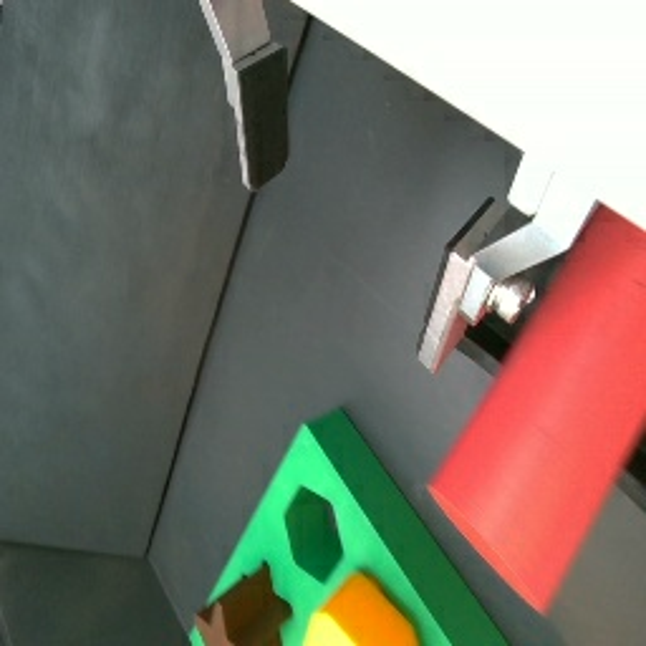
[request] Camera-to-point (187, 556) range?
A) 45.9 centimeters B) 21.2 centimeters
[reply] A
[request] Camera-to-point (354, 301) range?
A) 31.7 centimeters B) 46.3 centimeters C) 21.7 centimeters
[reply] A
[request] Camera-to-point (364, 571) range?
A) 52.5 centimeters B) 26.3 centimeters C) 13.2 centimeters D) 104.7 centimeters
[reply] B
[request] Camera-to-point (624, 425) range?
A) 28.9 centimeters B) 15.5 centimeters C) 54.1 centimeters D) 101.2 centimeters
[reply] B
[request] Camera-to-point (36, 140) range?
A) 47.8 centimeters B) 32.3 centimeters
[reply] B
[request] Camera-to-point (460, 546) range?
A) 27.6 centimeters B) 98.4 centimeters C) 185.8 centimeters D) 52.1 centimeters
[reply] A
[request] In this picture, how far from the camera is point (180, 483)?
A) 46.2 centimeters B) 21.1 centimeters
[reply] A
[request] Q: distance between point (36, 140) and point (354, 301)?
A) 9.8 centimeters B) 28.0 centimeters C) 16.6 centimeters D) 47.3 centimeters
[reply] B
